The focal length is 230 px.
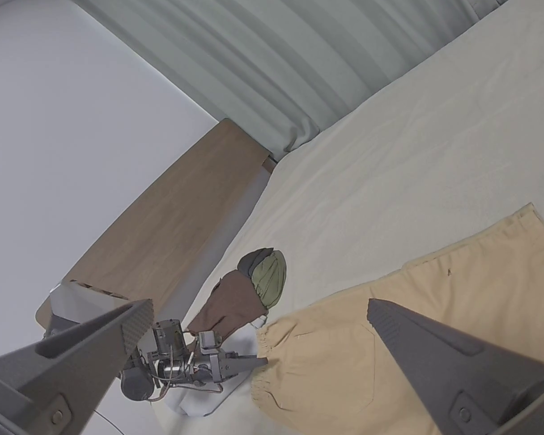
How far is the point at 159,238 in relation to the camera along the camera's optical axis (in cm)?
99.6

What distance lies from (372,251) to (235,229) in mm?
898

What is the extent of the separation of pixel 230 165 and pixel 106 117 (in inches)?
30.57

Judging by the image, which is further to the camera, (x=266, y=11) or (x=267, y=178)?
(x=267, y=178)

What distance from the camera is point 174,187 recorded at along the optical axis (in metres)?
1.108

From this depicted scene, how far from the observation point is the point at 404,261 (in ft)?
1.149

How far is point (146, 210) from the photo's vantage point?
39.41 inches

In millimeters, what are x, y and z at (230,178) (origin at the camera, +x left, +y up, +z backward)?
(241, 224, -1311)

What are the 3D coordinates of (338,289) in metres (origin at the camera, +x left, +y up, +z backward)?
(-0.125, -0.136, -0.430)

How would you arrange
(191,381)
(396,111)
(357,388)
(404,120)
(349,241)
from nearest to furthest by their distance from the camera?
1. (357,388)
2. (191,381)
3. (349,241)
4. (404,120)
5. (396,111)

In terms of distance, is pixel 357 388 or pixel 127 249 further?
pixel 127 249

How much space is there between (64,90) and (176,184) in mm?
911

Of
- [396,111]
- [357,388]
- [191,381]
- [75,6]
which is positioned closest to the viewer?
[357,388]

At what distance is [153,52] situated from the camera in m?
1.158

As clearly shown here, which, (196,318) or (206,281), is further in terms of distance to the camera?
(206,281)

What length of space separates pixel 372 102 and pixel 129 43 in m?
1.599

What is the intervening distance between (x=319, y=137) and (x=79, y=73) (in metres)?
1.515

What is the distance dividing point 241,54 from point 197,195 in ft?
2.674

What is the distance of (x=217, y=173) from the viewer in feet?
4.167

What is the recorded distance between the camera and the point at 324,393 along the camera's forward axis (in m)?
0.269

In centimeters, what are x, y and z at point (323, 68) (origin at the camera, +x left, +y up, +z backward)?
(-26.5, 72.4, -99.1)

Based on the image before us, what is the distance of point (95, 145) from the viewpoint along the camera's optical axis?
0.965m

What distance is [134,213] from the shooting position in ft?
3.174
